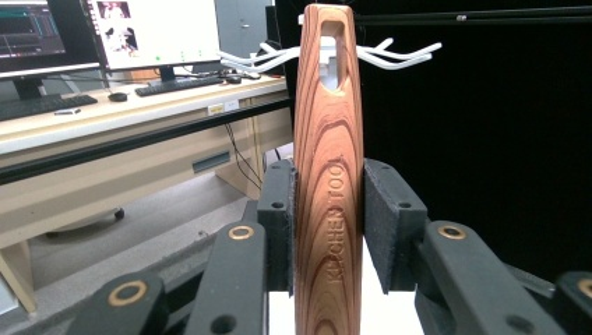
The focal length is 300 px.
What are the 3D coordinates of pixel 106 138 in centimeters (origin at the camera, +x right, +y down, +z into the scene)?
(-79.8, -12.2, 126.9)

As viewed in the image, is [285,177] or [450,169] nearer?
[285,177]

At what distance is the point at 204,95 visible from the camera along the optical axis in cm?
154.9

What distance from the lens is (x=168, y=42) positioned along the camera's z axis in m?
1.699

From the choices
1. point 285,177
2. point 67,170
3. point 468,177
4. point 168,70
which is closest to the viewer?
point 285,177

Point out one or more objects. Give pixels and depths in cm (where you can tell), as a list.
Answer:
- wooden utensil handle (328, 98): 9.9 cm
- hooks (401, 55)
- keyboard (178, 85): 167.3 cm
- monitor (152, 27): 162.8 cm

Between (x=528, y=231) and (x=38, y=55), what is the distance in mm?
2029

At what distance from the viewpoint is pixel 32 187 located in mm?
1201

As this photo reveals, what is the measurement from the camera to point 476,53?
2.475 feet

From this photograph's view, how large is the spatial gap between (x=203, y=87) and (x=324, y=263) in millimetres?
1755

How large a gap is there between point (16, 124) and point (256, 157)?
42.92 inches

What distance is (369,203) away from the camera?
98 mm

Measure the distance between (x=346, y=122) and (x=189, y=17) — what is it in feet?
6.370

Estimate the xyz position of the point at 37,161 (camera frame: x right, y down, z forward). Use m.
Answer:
(-0.776, -0.020, 0.899)

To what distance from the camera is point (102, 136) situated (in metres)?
1.256

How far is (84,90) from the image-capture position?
179.3 cm

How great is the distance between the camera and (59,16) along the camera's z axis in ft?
4.610

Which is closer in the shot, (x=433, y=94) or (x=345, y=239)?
(x=345, y=239)
